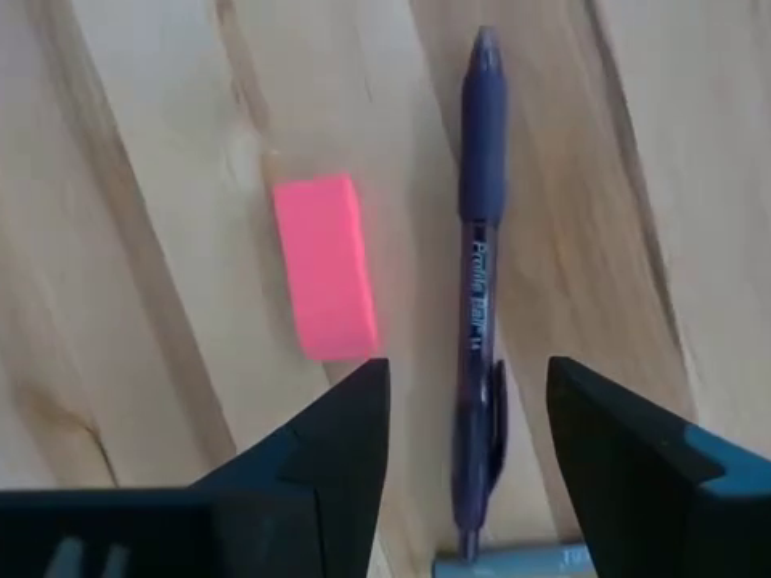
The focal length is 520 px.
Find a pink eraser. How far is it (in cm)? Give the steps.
Pixel: (326, 264)
Edges: (311, 178), (346, 361)
Apparent size = sqrt((346 - 311)**2 + (361 - 178)**2) = 186 px
True size ~ 5.0 cm
Depth = focal length * true size / apparent size = 520 * 5.0 / 186 = 14.0 cm
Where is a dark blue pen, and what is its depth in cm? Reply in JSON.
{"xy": [476, 289], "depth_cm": 13.4}
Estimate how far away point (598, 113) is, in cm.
12.8
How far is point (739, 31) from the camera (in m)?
0.120
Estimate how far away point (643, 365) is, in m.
0.138
